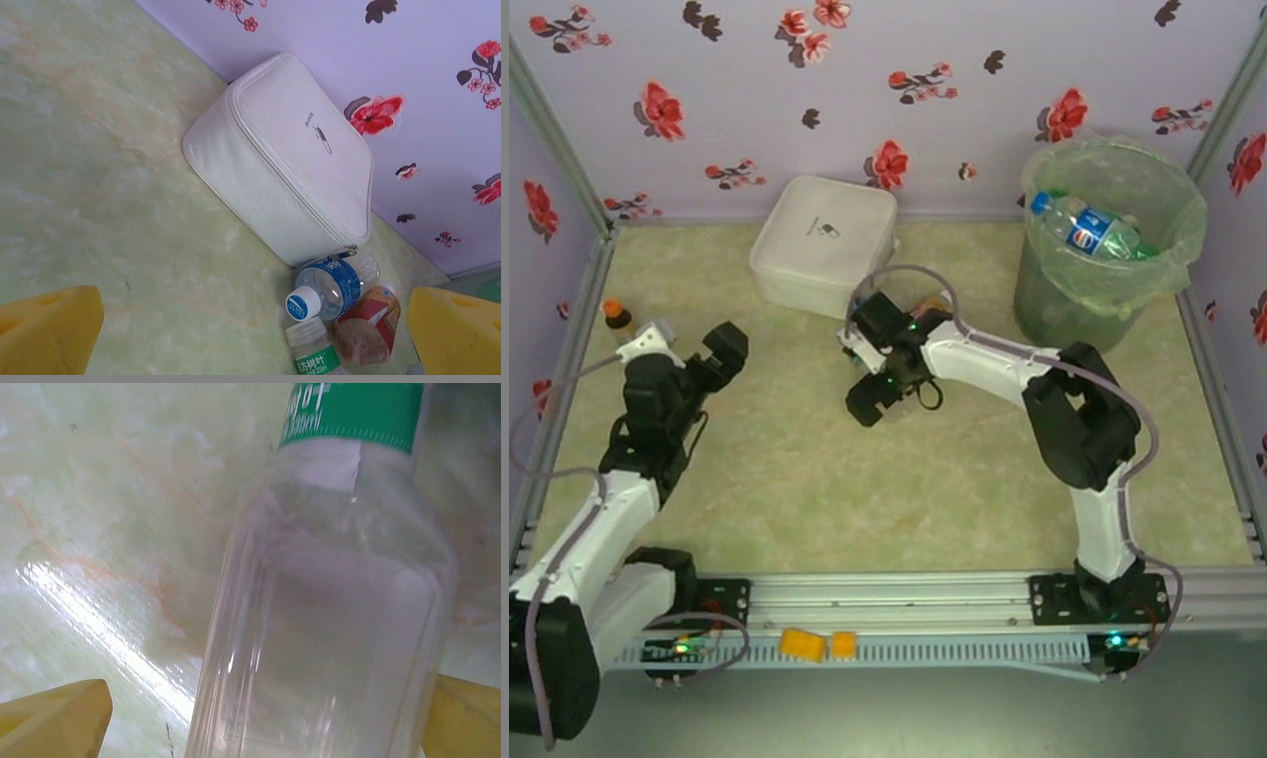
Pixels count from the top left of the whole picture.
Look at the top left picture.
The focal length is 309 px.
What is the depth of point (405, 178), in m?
0.624
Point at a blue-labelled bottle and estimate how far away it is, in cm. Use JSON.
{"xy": [336, 282], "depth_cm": 32.6}
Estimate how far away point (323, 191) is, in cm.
33.0
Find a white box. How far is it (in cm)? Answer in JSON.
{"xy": [290, 156], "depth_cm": 31.6}
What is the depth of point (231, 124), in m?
0.299
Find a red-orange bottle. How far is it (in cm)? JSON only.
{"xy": [368, 325], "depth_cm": 34.4}
